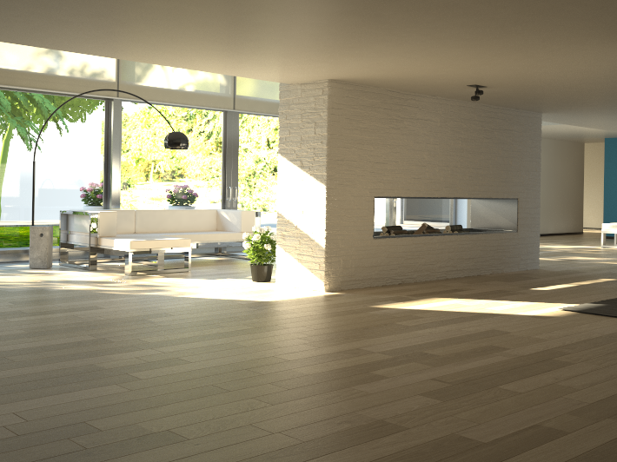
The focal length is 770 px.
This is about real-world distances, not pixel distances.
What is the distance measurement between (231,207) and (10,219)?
3176 millimetres

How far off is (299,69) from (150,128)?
14.6 feet

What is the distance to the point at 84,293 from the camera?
6805 mm

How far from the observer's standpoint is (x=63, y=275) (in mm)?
8098

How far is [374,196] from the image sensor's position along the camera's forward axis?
24.6 feet

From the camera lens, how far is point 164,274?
327 inches

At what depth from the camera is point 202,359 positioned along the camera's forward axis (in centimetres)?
425

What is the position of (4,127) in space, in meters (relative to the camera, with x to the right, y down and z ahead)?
(-3.60, -1.24, 9.20)

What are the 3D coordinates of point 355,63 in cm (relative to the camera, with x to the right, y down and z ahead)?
(38, -134, 611)

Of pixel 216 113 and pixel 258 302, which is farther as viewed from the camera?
pixel 216 113

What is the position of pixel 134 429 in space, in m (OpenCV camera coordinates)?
(-0.67, 0.76, 3.02)

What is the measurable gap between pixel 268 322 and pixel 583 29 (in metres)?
2.84

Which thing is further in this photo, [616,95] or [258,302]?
[616,95]

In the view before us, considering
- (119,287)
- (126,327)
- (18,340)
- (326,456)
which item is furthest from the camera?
(119,287)

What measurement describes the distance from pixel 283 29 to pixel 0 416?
284 centimetres

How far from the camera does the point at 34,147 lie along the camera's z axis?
9.45 m

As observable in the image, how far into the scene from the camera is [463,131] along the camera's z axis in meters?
8.42

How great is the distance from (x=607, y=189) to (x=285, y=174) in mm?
11367

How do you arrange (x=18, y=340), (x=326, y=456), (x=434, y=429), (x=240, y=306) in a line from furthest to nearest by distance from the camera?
1. (x=240, y=306)
2. (x=18, y=340)
3. (x=434, y=429)
4. (x=326, y=456)

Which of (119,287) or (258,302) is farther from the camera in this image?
(119,287)

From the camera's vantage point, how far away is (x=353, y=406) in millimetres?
3356

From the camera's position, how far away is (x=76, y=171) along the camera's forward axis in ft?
32.3

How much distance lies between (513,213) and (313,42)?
485 cm
